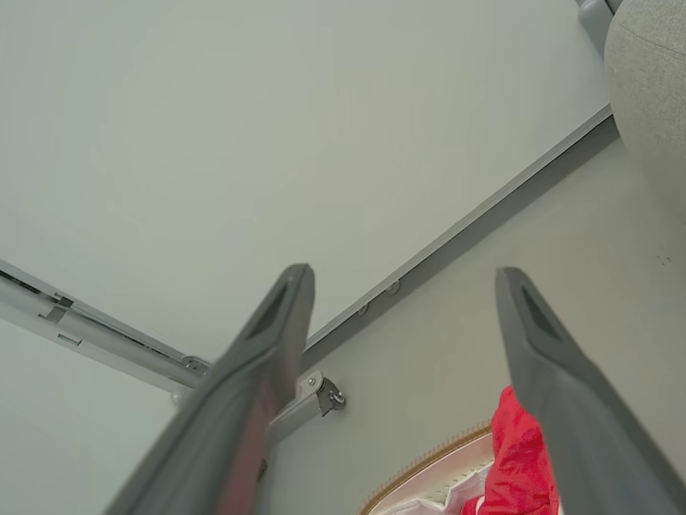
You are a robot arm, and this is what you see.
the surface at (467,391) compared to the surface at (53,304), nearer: the surface at (467,391)
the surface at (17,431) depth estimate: 69.6 cm
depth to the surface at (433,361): 79.7 cm
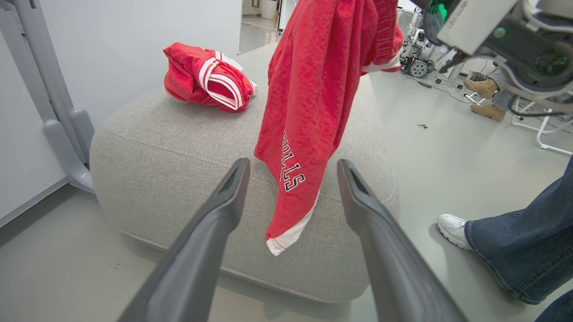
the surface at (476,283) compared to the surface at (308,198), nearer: the surface at (308,198)
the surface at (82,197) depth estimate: 61.8 cm
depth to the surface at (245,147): 34.6 cm
